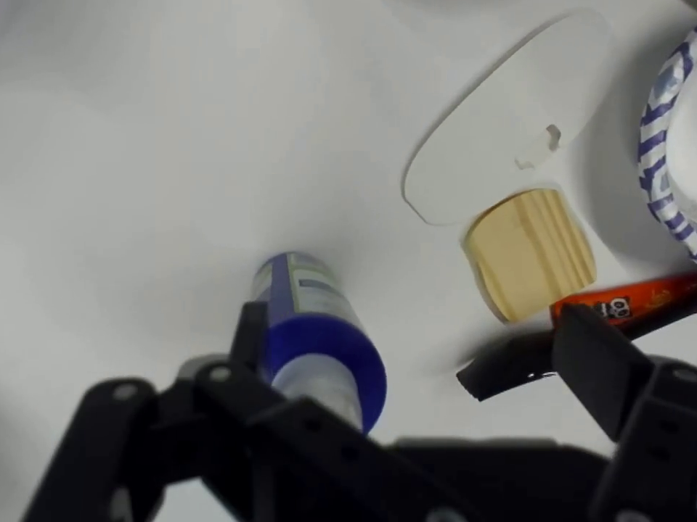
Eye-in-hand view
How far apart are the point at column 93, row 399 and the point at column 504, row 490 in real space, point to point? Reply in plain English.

Roughly 7.7 centimetres in a straight line.

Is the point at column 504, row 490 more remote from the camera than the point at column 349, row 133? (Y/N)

N

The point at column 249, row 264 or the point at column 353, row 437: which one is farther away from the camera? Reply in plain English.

The point at column 249, row 264 is further.

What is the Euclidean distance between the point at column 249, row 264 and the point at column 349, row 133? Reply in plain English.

About 9.4 centimetres apart.

